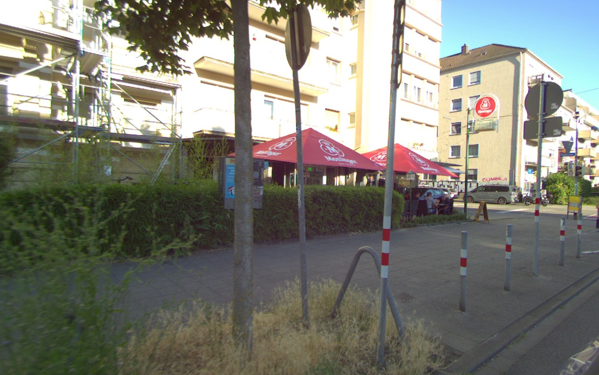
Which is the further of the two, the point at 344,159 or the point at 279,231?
the point at 344,159

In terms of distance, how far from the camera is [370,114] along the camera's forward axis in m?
18.8

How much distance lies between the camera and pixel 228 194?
699cm

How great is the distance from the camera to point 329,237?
8.67 meters

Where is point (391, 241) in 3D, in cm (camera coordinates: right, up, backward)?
(228, -128, -849)

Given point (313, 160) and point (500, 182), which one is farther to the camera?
point (500, 182)

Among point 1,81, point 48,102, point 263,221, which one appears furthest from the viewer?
point 48,102

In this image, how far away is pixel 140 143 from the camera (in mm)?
13256

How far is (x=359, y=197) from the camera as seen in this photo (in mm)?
9349

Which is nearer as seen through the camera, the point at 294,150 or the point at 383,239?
the point at 383,239

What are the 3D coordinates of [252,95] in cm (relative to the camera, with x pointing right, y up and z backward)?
(-35, 66, -260)

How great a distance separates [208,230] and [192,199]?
2.11 feet

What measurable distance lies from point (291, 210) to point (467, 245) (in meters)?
4.35

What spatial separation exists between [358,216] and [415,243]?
5.64ft

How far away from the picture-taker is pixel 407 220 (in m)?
14.3

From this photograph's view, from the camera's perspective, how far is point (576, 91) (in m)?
51.4

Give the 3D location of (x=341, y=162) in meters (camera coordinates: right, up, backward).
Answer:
(1.23, 0.69, -10.04)

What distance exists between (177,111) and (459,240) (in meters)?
10.1

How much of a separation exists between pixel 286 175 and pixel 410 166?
6941mm

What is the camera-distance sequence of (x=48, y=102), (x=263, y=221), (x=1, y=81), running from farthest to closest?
(x=48, y=102) → (x=1, y=81) → (x=263, y=221)

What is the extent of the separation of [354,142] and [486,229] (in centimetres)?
935

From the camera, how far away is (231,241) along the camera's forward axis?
284 inches

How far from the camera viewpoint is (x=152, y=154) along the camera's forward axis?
43.8 feet
